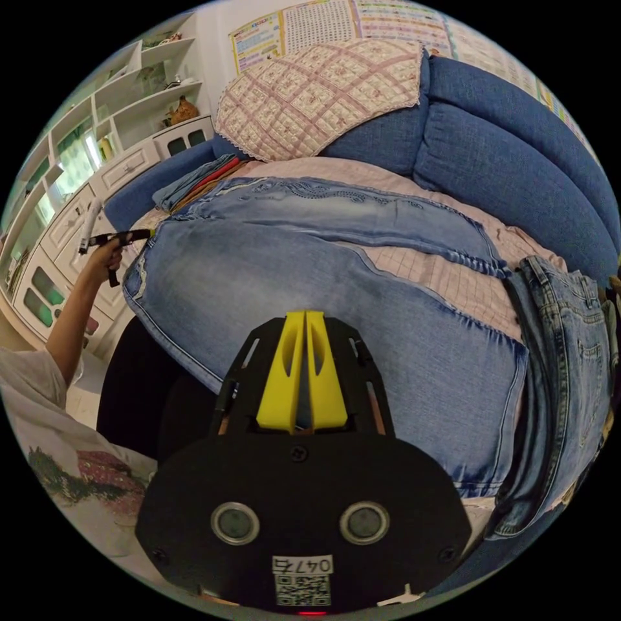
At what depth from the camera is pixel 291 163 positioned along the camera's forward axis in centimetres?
59.1

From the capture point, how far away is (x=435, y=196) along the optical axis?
1.428 ft

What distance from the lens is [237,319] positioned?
9.69 inches

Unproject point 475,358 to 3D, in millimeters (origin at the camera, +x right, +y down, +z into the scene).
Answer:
(224, 57, 192)

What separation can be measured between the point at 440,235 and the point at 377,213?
0.15m

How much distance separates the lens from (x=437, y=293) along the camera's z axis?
0.26m

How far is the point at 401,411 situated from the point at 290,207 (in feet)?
1.59

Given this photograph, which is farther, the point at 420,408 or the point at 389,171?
the point at 389,171

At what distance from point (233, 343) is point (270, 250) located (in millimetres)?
175

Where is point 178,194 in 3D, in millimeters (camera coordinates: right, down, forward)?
(-625, -570, 595)

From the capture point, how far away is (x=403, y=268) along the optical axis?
288 millimetres

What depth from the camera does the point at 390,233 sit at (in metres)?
0.33

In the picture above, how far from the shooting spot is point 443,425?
0.17 meters

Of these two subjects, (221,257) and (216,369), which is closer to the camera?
(216,369)

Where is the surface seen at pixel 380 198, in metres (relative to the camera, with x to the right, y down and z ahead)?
(0.180, -0.322, 0.418)

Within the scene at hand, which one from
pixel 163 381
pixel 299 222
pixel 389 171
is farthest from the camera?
pixel 389 171

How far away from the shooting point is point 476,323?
0.695ft

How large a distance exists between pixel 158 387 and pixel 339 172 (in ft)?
2.52

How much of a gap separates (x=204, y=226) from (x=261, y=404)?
1.483 ft

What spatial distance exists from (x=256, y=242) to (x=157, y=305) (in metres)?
0.22

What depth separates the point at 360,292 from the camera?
0.26 meters

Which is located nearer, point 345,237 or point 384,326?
point 384,326

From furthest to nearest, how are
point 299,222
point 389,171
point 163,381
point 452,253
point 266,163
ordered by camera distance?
point 266,163 → point 389,171 → point 299,222 → point 452,253 → point 163,381
